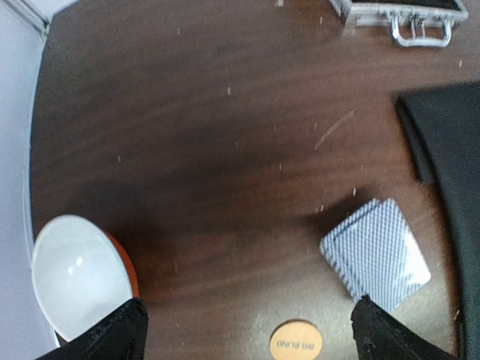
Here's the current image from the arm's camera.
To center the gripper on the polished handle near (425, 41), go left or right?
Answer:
right
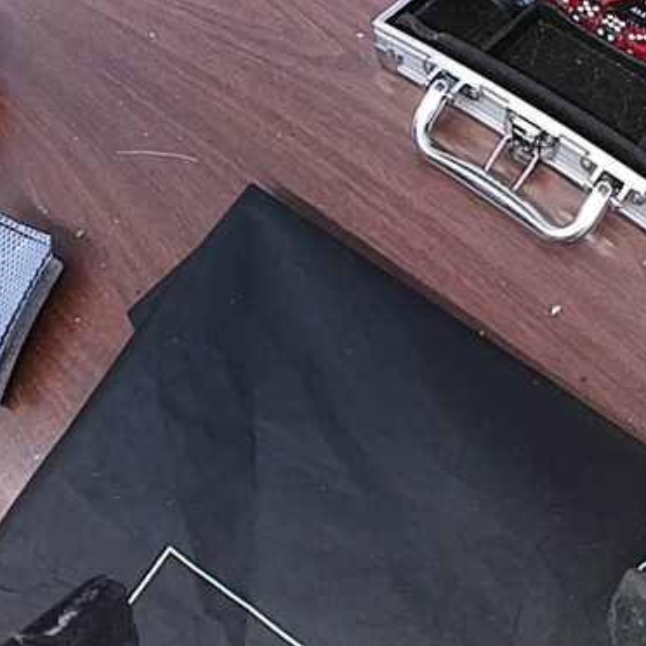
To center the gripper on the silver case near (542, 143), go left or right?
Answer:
right
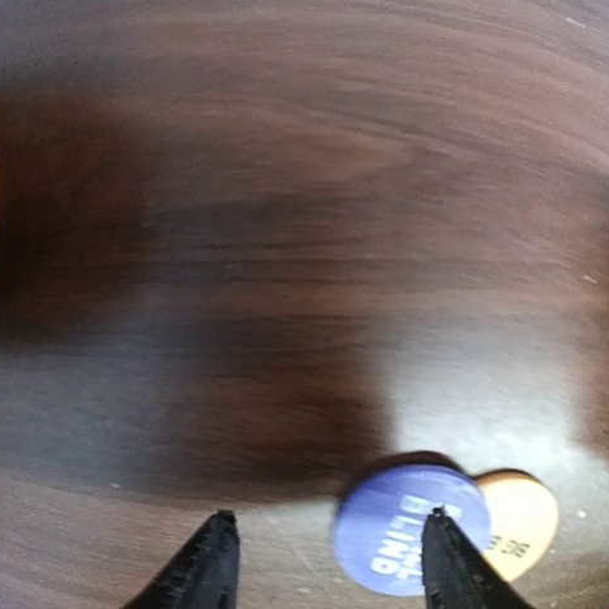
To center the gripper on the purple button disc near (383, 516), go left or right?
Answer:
right
